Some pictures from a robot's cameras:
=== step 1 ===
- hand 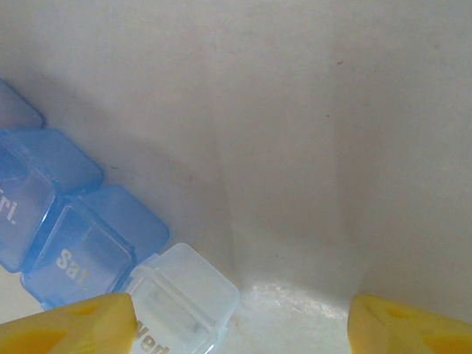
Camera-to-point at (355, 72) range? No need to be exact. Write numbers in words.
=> three inches
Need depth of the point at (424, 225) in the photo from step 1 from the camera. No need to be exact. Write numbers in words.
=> three inches
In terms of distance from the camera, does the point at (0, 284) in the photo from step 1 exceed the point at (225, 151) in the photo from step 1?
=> yep
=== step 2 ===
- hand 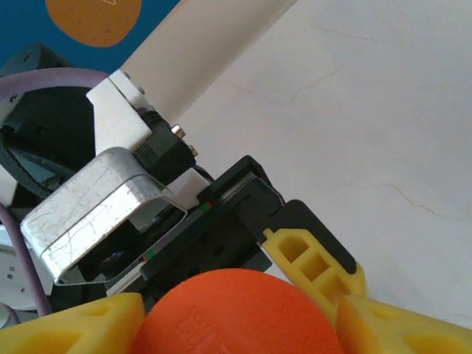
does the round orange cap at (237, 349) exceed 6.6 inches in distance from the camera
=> nope
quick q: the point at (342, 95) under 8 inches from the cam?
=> nope
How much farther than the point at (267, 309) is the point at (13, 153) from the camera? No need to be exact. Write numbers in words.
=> four inches
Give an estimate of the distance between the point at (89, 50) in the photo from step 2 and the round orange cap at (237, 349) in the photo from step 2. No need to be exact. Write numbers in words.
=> twenty-six inches
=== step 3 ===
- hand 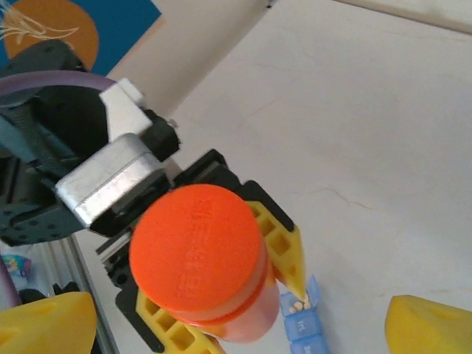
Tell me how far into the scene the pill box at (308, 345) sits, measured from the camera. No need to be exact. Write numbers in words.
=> fifteen inches
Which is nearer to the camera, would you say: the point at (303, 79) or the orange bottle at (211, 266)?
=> the orange bottle at (211, 266)
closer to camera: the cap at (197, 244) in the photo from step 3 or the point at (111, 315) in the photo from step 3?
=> the cap at (197, 244) in the photo from step 3
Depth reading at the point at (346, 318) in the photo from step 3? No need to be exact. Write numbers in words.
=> sixteen inches
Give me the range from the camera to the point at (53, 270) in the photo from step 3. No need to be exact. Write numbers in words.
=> twenty-eight inches
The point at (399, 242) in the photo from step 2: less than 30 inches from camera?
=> yep
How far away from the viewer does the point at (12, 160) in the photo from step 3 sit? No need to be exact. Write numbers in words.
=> eleven inches
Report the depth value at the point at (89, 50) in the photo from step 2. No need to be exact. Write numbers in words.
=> twenty-five inches
